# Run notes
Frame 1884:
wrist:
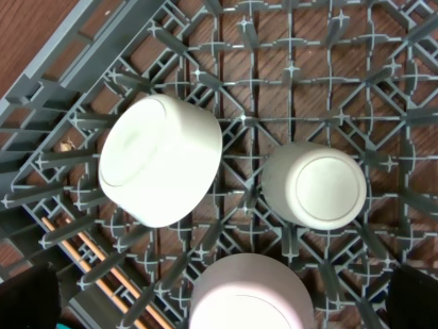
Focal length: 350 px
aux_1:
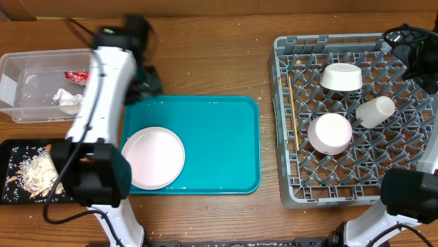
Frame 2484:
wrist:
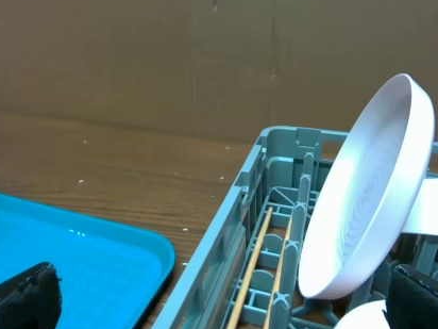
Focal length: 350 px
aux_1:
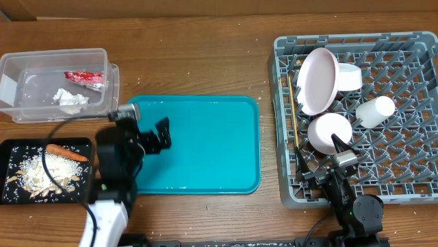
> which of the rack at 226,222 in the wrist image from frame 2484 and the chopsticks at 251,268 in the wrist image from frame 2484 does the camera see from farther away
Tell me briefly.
Looks like the chopsticks.
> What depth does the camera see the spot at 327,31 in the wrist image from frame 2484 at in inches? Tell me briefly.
About 20.8 in from the camera.
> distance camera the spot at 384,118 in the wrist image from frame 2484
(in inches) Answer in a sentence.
That's 11.7 in.
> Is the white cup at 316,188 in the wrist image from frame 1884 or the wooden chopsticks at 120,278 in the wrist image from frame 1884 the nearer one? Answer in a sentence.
Pretty sure it's the white cup.
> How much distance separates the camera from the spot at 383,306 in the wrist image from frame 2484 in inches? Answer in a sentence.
I'd say 7.6 in.
